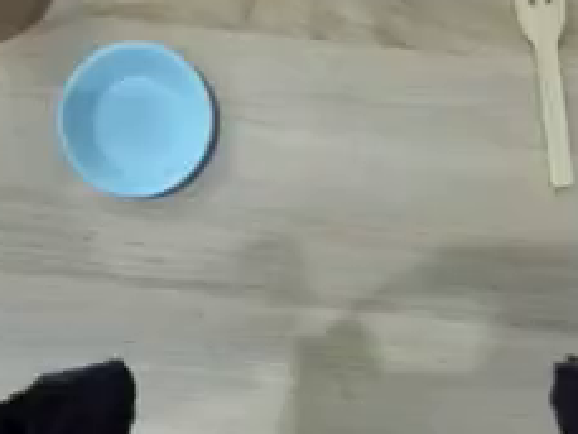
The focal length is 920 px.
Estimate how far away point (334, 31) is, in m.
0.481
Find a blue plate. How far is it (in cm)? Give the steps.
Position in the image: (137, 102)
Opposite edges: (59, 119), (213, 119)
Size in the image = 213 − 59 = 154 px
Real size ≈ 7.9 cm
Depth = focal length × real size ÷ size in the image = 920 × 7.9 ÷ 154 = 47.2 cm
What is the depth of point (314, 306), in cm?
48.4
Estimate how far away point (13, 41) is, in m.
0.481
